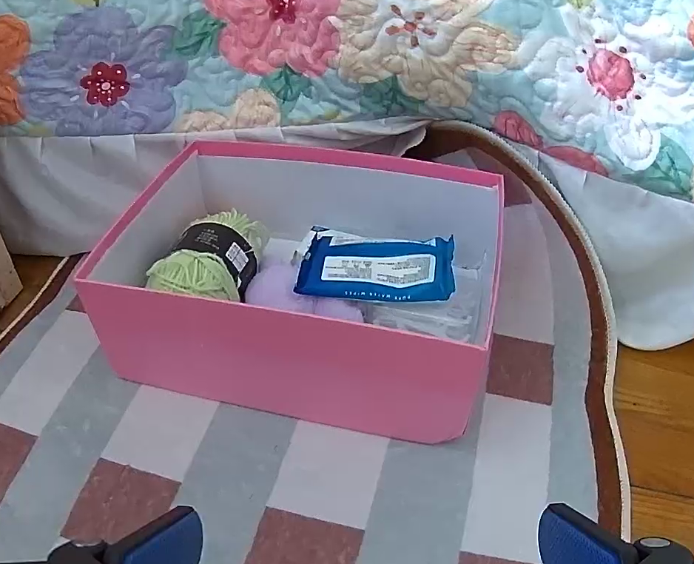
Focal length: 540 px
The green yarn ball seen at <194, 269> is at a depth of 410 mm.
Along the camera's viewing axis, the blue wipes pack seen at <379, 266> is 442 mm out.
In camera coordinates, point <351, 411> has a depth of 372 mm.
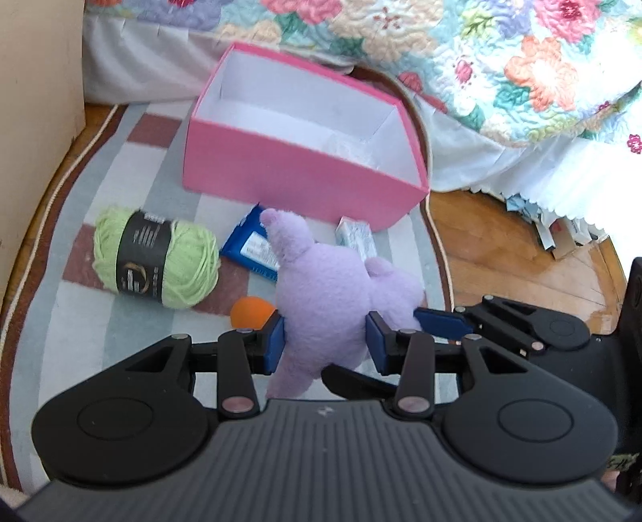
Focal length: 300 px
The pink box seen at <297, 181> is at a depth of 324 mm.
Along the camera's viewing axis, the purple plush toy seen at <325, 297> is 139 mm out.
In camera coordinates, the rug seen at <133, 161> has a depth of 312 mm.
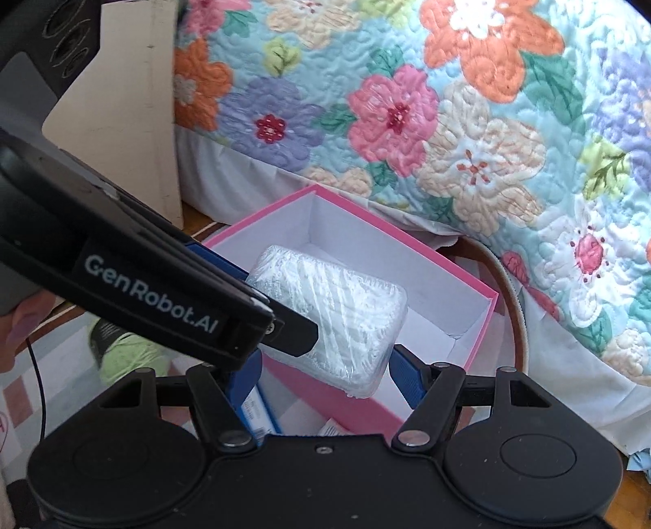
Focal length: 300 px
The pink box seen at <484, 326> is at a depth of 287 mm.
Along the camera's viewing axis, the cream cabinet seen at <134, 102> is 282 mm out.
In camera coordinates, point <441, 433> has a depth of 56 mm.
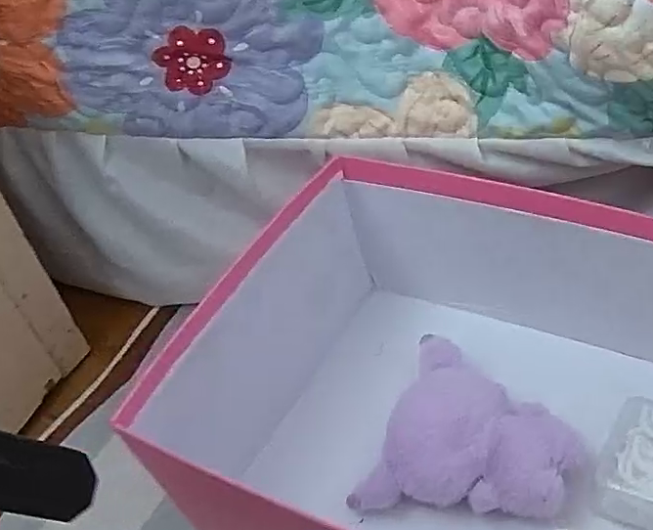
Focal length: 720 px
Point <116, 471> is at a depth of 432 mm.
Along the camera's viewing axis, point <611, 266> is 357 mm out.
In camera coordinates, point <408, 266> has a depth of 454 mm.
